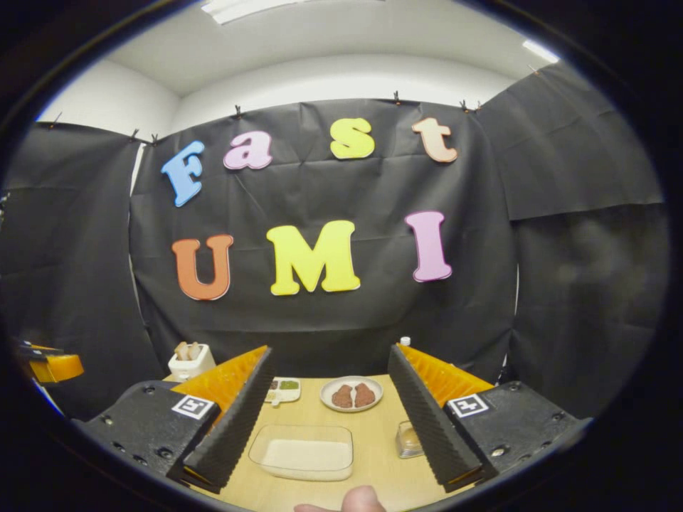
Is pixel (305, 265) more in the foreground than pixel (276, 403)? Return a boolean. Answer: false
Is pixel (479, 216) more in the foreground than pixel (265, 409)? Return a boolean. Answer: false
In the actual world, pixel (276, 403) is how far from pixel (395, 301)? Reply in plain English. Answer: ~616 mm
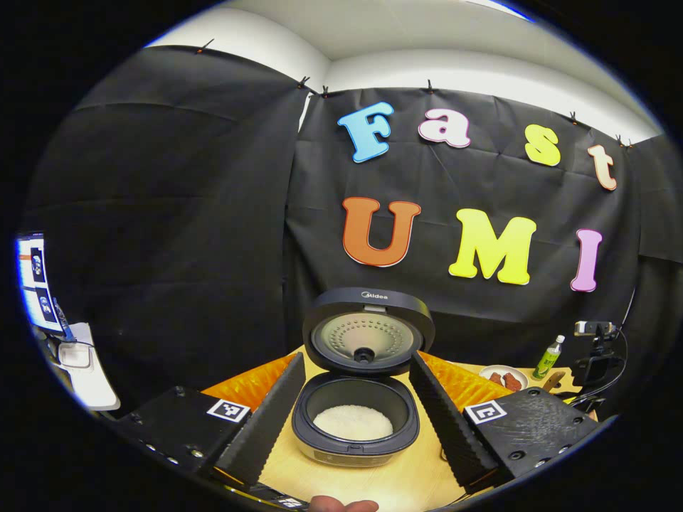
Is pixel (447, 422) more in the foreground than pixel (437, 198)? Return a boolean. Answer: true
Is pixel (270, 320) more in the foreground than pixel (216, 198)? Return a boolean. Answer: false
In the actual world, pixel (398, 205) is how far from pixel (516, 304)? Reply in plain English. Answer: ~642 mm
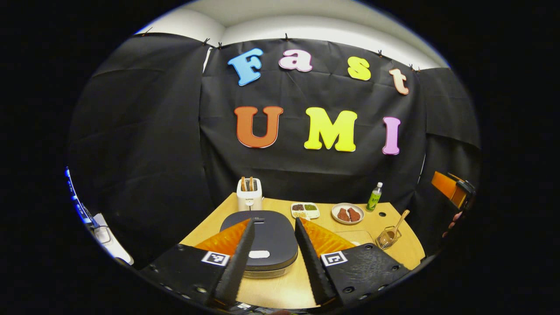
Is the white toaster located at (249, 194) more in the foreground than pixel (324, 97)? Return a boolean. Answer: true
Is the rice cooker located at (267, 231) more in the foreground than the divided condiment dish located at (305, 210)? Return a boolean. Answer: true
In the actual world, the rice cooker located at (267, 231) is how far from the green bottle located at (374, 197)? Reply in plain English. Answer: ~597 mm
